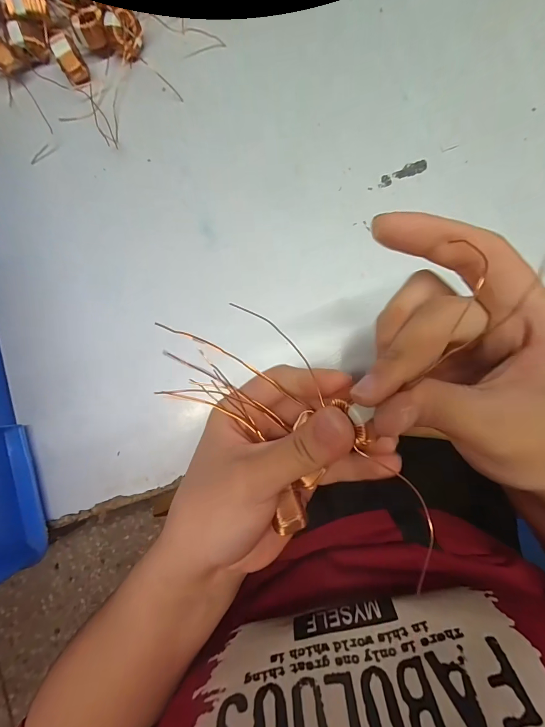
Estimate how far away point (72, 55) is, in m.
0.223
